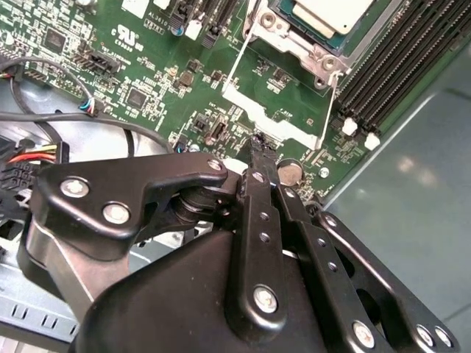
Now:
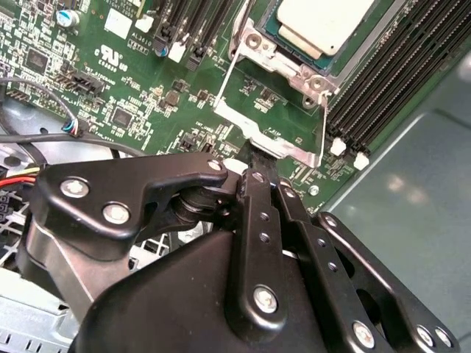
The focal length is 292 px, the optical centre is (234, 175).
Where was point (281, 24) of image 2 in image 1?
[295, 3]
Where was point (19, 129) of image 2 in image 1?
[35, 110]
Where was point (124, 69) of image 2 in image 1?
[140, 49]
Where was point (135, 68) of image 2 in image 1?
[150, 48]
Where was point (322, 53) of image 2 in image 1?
[335, 32]
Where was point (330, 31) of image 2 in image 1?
[342, 10]
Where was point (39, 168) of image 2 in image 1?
[56, 146]
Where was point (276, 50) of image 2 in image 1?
[289, 29]
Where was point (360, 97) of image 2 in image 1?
[372, 77]
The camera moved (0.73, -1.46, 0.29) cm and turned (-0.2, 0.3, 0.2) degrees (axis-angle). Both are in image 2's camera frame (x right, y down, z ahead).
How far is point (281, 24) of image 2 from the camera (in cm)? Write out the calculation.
Match in image 1: (295, 3)
Lens distortion: small
With the camera's turn undone = (295, 3) rotated by (0.2, -0.3, -0.2) degrees = (293, 2)
Parallax in y = 2 − 24 = -22 px
Pixels from centre = 2 − 175 = -173 px
Depth = (focal length × move down − pixels from centre × move ahead) ÷ parallax = (292 × (-1.46) − (-173) × 0.29) ÷ (-22) = (-426.32 − (-50.17)) ÷ (-22) = -376.15 ÷ (-22) = 17.1 cm
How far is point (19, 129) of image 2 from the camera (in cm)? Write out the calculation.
Match in image 1: (35, 110)
Lens distortion: small
With the camera's turn undone = (35, 110) rotated by (0.2, -0.3, -0.2) degrees = (32, 109)
Parallax in y = 109 − 129 = -20 px
Pixels from centre = 109 − 175 = -66 px
Depth = (focal length × move down − pixels from centre × move ahead) ÷ parallax = (292 × (-1.46) − (-66) × 0.29) ÷ (-20) = (-426.32 − (-19.14)) ÷ (-20) = -407.18 ÷ (-20) = 20.4 cm
